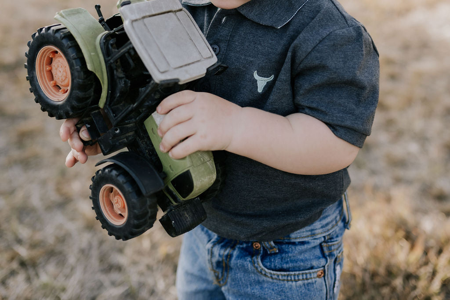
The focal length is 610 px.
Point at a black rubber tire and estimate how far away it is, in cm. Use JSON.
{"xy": [78, 74], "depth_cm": 53.4}
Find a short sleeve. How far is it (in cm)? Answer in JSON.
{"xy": [340, 83], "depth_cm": 58.7}
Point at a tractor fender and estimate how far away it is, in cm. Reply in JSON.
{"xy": [87, 41], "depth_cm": 54.0}
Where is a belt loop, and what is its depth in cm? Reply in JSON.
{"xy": [348, 211], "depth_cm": 76.1}
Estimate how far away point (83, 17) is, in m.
0.562
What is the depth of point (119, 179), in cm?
54.6
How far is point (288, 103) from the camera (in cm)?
61.9
